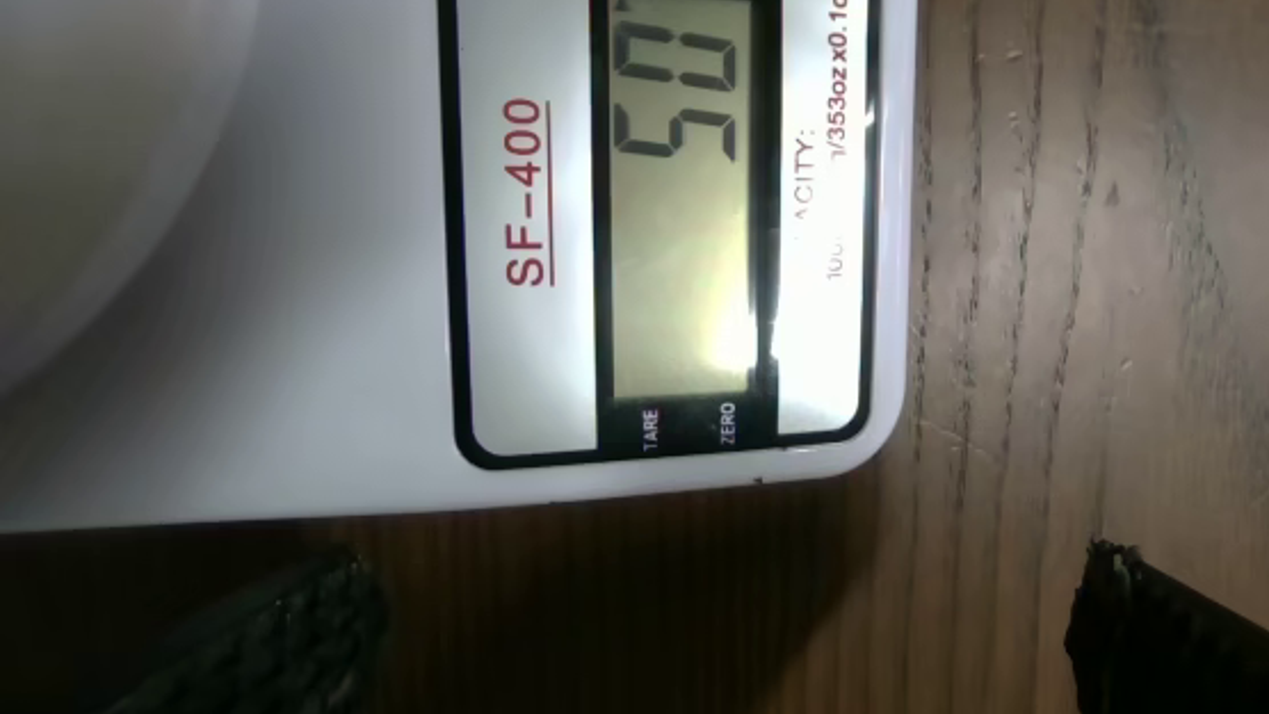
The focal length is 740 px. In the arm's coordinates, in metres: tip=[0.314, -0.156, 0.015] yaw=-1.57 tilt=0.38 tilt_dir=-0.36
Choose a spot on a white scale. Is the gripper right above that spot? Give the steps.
White scale: pixel (519, 286)
Where the gripper would land: (705, 522)
Error right in the picture ≈ -0.026 m
Error up in the picture ≈ 0.040 m
Picture right, in the arm's axes = (cos(yaw), sin(yaw)) = (cos(-1.57), sin(-1.57)) = (0.001, -1.000)
Picture up, in the arm's axes = (-sin(yaw), cos(yaw)) = (1.000, 0.001)
Move = error right * picture right + error up * picture up = -0.026 * (0.001, -1.000) + 0.040 * (1.000, 0.001) = (0.040, 0.026) m
Goal = tip + move = (0.314, -0.156) + (0.040, 0.026) = (0.354, -0.130) m
Length of the move = sqrt(0.040^2 + 0.026^2) = 0.048 m
Lined up (within 0.02 m)? 0.048 >= 0.02, so no
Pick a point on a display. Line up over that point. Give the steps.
Display: pixel (676, 33)
Where the gripper would land: (705, 522)
Error right in the picture ≈ -0.006 m
Error up in the picture ≈ 0.072 m
Picture right, in the arm's axes = (cos(yaw), sin(yaw)) = (cos(-1.57), sin(-1.57)) = (0.001, -1.000)
Picture up, in the arm's axes = (-sin(yaw), cos(yaw)) = (1.000, 0.001)
Move = error right * picture right + error up * picture up = -0.006 * (0.001, -1.000) + 0.072 * (1.000, 0.001) = (0.072, 0.006) m
Goal = tip + move = (0.314, -0.156) + (0.072, 0.006) = (0.386, -0.150) m
Length of the move = sqrt(0.072^2 + 0.006^2) = 0.072 m
Lined up to begin with (within 0.02 m)? 0.072 >= 0.02, so no
